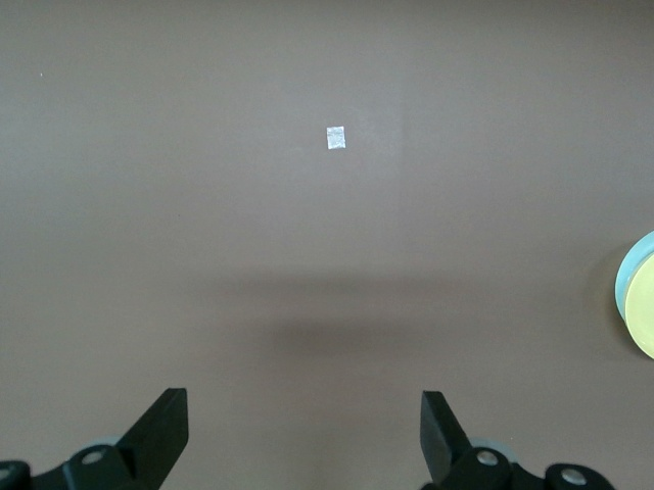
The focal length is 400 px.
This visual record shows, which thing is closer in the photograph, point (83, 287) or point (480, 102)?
point (480, 102)

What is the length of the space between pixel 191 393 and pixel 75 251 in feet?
0.91

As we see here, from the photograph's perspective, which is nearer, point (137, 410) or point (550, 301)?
point (550, 301)

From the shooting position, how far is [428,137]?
550 millimetres

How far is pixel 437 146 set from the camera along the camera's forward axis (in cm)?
55.1

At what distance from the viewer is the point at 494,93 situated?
0.54m

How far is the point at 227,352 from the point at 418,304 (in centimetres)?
29.7

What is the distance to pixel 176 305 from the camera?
596mm

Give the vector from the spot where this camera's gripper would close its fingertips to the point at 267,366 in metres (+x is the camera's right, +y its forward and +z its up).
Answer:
(-0.086, 0.440, -0.118)

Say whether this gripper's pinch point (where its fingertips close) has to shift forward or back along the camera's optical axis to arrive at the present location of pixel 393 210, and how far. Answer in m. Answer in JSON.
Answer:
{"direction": "forward", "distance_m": 0.401}

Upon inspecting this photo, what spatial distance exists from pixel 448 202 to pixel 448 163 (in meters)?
0.05

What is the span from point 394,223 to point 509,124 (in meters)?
0.21

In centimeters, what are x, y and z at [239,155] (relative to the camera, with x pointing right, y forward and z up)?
(-12.9, 56.2, 13.3)

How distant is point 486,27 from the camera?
0.53 metres

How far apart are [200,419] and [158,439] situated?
1.827 ft

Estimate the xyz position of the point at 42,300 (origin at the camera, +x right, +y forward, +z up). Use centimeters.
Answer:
(-44.1, 60.2, -7.9)

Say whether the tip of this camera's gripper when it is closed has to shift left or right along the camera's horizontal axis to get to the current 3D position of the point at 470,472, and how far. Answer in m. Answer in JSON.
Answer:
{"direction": "right", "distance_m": 0.045}

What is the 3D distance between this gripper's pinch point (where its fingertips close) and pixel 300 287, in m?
0.42

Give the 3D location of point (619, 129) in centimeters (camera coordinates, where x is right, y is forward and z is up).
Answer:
(39.8, 54.0, 16.6)

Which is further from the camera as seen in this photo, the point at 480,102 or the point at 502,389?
the point at 502,389

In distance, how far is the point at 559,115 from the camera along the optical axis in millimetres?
540

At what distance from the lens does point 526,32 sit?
1.728 feet

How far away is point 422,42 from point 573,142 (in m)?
0.25

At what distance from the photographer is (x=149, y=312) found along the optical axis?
1.965ft

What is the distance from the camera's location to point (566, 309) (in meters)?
0.58
